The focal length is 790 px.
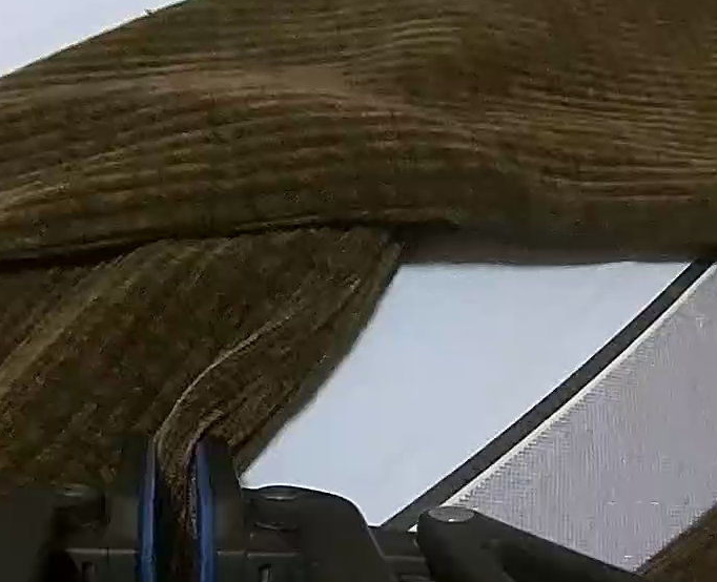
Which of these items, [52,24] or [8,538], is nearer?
[8,538]

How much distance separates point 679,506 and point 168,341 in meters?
0.121

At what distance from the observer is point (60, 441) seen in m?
0.143

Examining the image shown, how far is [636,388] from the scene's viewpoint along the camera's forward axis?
0.183 m

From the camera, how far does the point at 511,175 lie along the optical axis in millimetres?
196

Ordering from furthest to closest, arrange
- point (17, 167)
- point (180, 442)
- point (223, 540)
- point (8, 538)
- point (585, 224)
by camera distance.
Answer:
point (585, 224) → point (17, 167) → point (180, 442) → point (223, 540) → point (8, 538)

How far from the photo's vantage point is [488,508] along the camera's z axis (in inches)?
6.37

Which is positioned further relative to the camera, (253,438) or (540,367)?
(540,367)

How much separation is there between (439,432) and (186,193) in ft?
0.259

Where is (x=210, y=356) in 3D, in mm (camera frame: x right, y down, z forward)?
(-31, 14, 164)

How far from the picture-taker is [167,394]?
0.154 metres

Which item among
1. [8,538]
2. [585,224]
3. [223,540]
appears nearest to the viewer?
[8,538]

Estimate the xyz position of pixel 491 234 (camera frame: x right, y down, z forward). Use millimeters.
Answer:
(36, -15, 206)

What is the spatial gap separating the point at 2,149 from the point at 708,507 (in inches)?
7.32

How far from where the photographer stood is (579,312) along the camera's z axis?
0.645 ft

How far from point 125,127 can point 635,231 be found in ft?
0.445

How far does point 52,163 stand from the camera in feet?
0.560

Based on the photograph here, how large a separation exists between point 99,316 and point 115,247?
21 millimetres

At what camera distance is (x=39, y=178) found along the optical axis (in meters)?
0.169

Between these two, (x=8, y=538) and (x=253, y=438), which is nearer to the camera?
(x=8, y=538)

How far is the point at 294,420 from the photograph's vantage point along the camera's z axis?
0.565 ft

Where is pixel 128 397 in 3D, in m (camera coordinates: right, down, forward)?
(-0.045, 0.022, 0.151)

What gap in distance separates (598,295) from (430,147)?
59 millimetres
